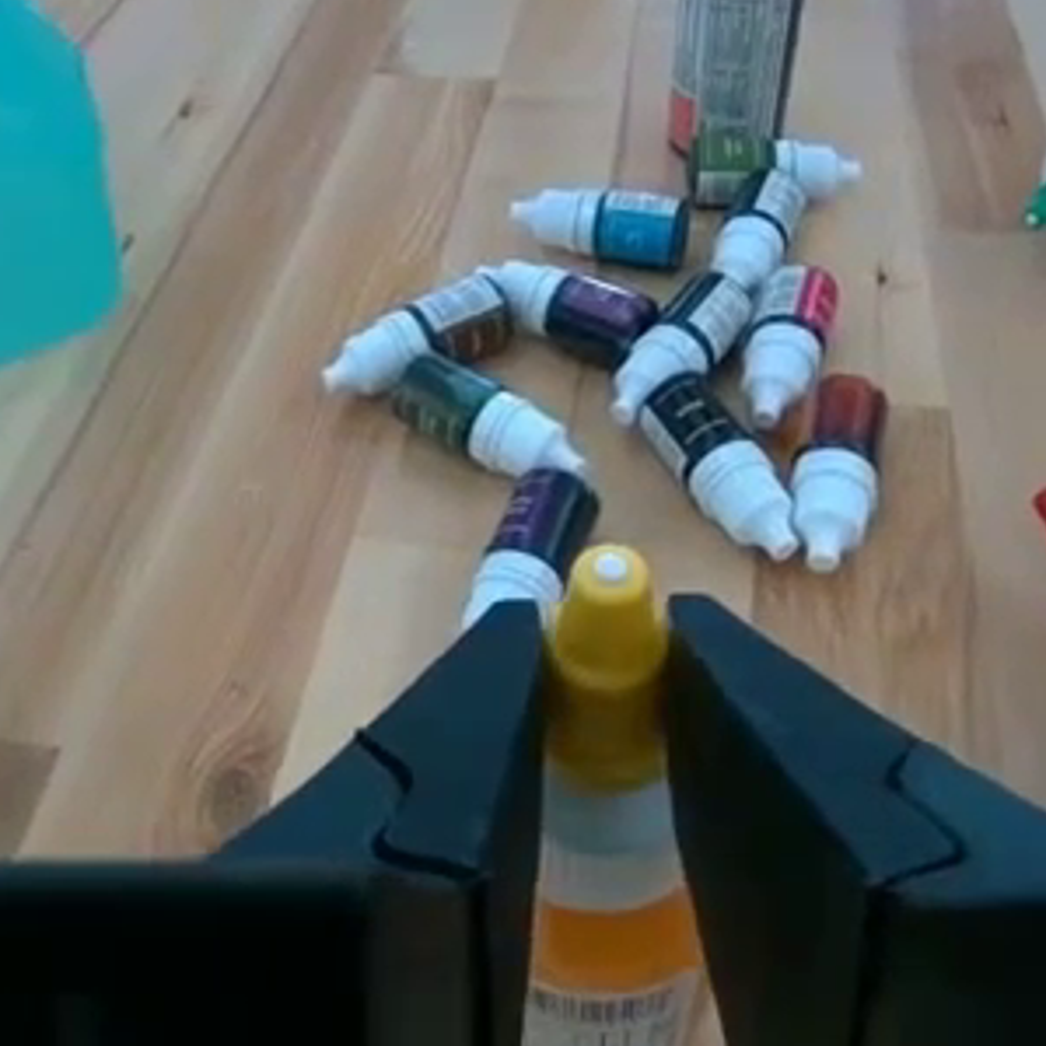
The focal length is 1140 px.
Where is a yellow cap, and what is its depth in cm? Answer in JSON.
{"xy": [606, 641], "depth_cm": 9.7}
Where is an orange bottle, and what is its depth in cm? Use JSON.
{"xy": [613, 1005], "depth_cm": 11.3}
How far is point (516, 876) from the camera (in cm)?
7.3
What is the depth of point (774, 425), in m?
0.261
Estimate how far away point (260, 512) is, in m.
0.259
